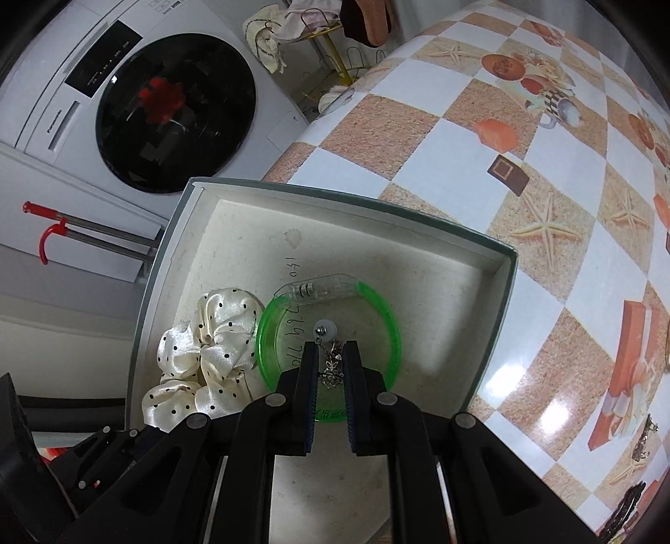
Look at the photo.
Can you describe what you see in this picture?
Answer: My black gripper is reaching into an open white box holding a scrunchie, a green ring-shaped band and a small silvery piece, beside a table with a checkered cover and a white front-loading washing machine.
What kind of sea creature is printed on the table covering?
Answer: Starfish
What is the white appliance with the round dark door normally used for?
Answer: Washing clothes
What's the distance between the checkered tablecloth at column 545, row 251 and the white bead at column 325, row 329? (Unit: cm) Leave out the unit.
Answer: 13.1
